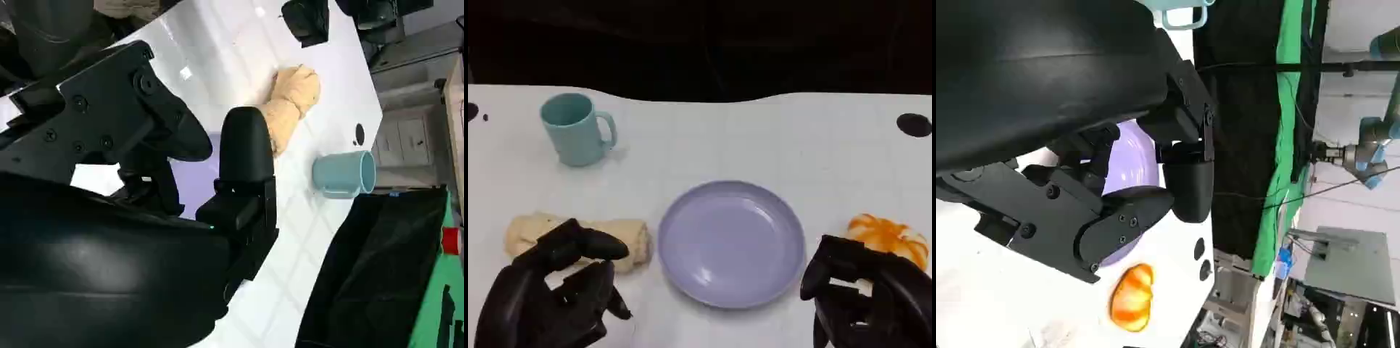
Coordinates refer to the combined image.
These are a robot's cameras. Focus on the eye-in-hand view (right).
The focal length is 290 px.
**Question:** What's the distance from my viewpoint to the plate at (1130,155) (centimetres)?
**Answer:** 42.2

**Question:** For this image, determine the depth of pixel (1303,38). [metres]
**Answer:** 0.974

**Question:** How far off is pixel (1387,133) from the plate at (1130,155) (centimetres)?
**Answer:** 110.2

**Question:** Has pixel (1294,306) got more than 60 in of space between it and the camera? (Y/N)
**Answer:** Y.

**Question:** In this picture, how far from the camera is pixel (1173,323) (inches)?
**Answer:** 24.4

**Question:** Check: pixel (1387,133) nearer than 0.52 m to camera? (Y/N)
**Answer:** N.

